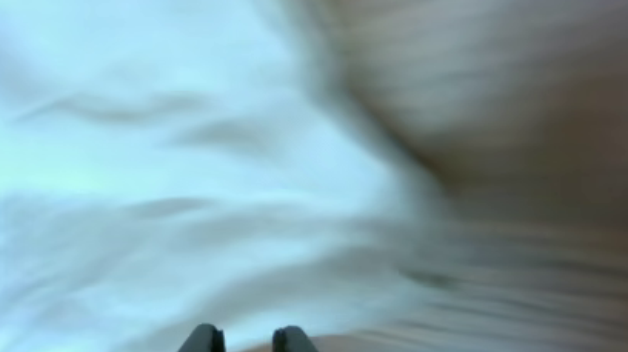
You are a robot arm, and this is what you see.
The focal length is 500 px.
### Need depth of the surface at 508,165 from the camera.
1: 17.9 cm
2: 38.8 cm
3: 26.4 cm
4: 12.2 cm
1: 17.9 cm

### Not the pixel distance, the real one: how far is the surface at 260,294 from the surface at 103,263?
1: 9.3 cm
2: 5.9 cm
1: 9.3 cm

### Now determine: the surface at 280,9 or the surface at 153,160, which is farther from the camera?
1: the surface at 153,160
2: the surface at 280,9
1: the surface at 153,160

### Is it the surface at 103,263 or the surface at 259,136 that's closer to the camera?
1: the surface at 259,136
2: the surface at 103,263
1: the surface at 259,136

